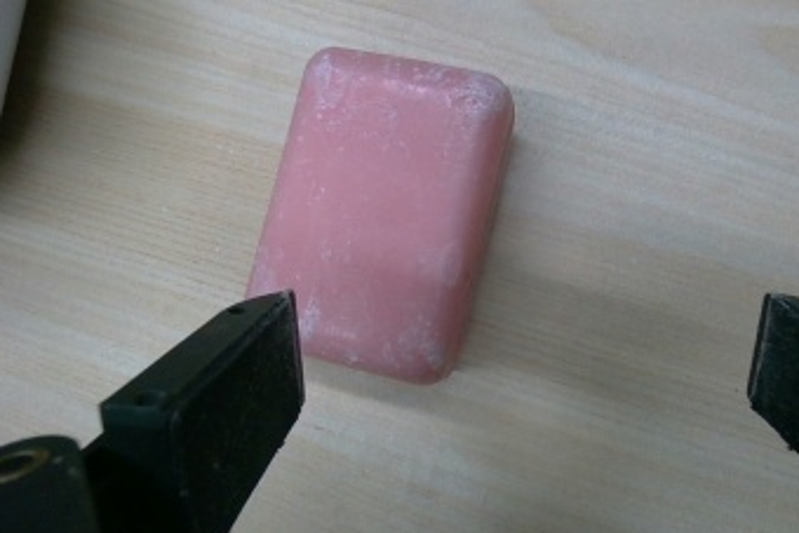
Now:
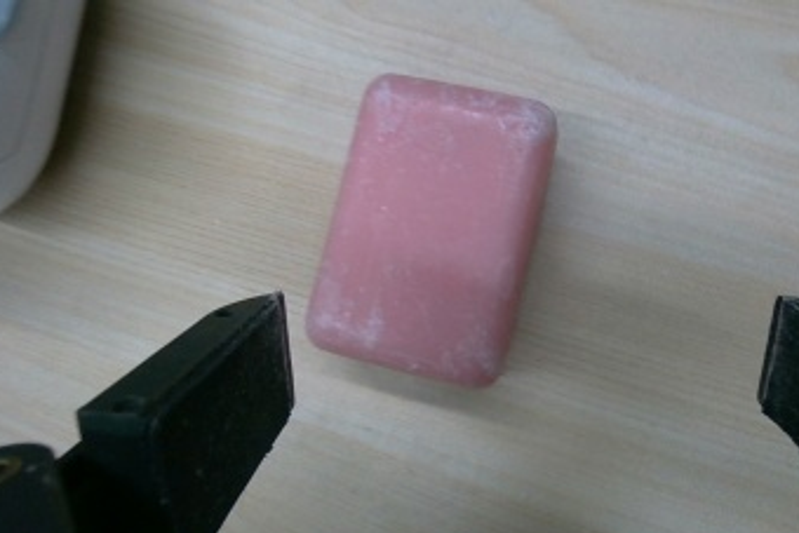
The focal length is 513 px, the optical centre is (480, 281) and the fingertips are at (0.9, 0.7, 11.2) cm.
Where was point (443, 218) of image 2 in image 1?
[385, 199]
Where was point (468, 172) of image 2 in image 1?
[412, 150]
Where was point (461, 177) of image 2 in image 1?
[405, 155]
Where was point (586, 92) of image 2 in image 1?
[549, 69]
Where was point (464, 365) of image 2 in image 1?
[406, 357]
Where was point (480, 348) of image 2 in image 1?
[423, 340]
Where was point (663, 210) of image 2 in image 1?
[631, 193]
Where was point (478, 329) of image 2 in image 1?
[420, 319]
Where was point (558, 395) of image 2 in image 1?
[518, 392]
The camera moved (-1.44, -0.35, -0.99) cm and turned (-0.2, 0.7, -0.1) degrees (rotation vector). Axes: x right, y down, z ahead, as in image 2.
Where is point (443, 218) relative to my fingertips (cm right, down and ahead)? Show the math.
Match in image 1: (385, 199)
Lens distortion: small
Corrected for the turn = (385, 199) rotated by (0.2, -0.7, 0.1) degrees = (379, 197)
Disparity in x = 379 - 443 = -64 px
Pixels from centre = 379 - 480 = -101 px
Depth = (focal length * move right - pixels from centre * move ahead) / disparity = (513 * (-1.44) - (-101) * (-0.99)) / (-64) = (-738.72 - 99.99) / (-64) = -838.71 / (-64) = 13.1 cm
Right of the camera = (x - centre x) * depth / focal length = (443 - 480) * 13.1 / 513 = -0.9 cm
Down from the camera = (y - centre y) * depth / focal length = (218 - 281) * 13.1 / 513 = -1.6 cm
Offset = (right, down, depth) - fingertips = (-0.9, -1.6, 13.1) - (0.9, 0.7, 11.2) = (-1.8, -2.3, 1.9) cm
Between the fingers? no
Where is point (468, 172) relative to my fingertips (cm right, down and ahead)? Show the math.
Match in image 1: (412, 150)
Lens distortion: small
Corrected for the turn = (412, 150) rotated by (0.2, -0.7, 0.1) degrees = (406, 148)
Disparity in x = 406 - 468 = -62 px
Pixels from centre = 406 - 480 = -74 px
Depth = (focal length * move right - pixels from centre * move ahead) / disparity = (513 * (-1.44) - (-74) * (-0.99)) / (-62) = (-738.72 - 73.26) / (-62) = -811.98 / (-62) = 13.1 cm
Right of the camera = (x - centre x) * depth / focal length = (468 - 480) * 13.1 / 513 = -0.3 cm
Down from the camera = (y - centre y) * depth / focal length = (172 - 281) * 13.1 / 513 = -2.8 cm
Offset = (right, down, depth) - fingertips = (-0.3, -2.8, 13.1) - (0.9, 0.7, 11.2) = (-1.2, -3.5, 1.9) cm
Between the fingers? no
